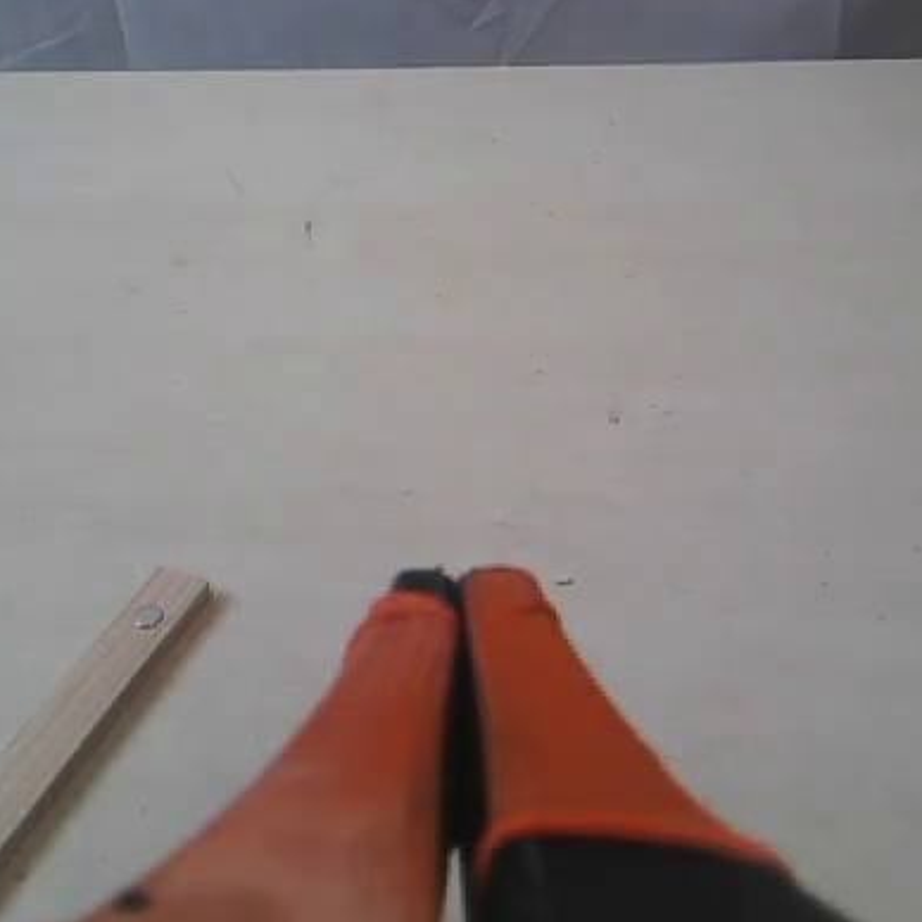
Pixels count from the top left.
Tell me the along-axis distance from the gripper's tips to the two-holed stick. Measure in mm. Return JSON.
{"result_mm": 147}

To center the two-holed stick on the gripper's axis, what sideways and vertical motion is required in mm? Return JSON. Count right and down as positive.
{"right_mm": -105, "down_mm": 132}

